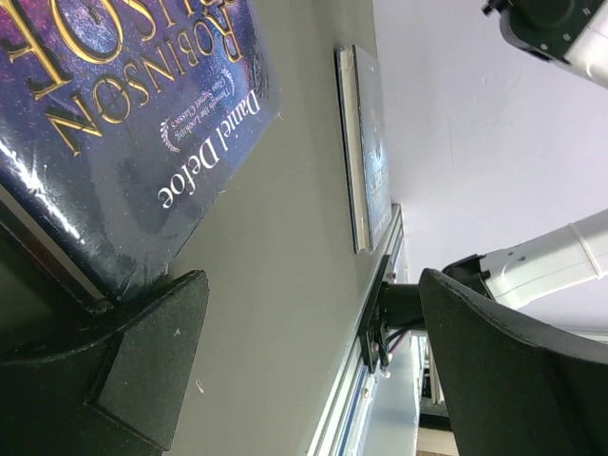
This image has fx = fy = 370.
distance from camera to the starry book @ 138,104?
[a] 11.1 centimetres [b] 6.4 centimetres [c] 19.4 centimetres
[a]
My fingers vs the glossy cover @ 368,66: how far apart, left to right?
[a] 6.4 centimetres to the left [b] 6.4 centimetres to the right
[b]
How far do I need to slide sideways to line up with the starry book @ 138,104?
[a] 5.3 centimetres to the left [b] 5.3 centimetres to the right
[a]
